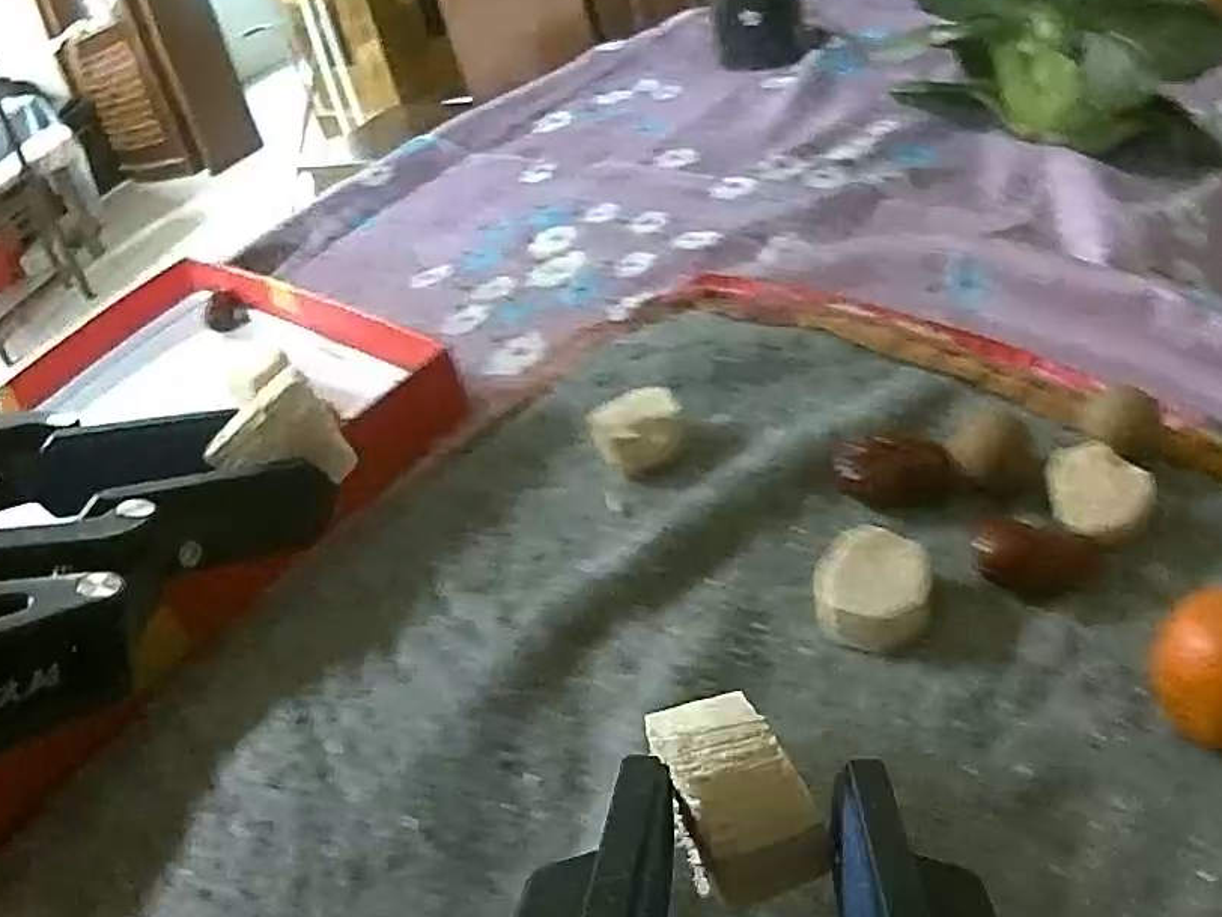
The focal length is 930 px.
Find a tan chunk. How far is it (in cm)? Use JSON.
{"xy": [738, 795], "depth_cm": 11.4}
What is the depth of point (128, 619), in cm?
11.6
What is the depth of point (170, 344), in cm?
39.6
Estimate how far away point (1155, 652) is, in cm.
20.1
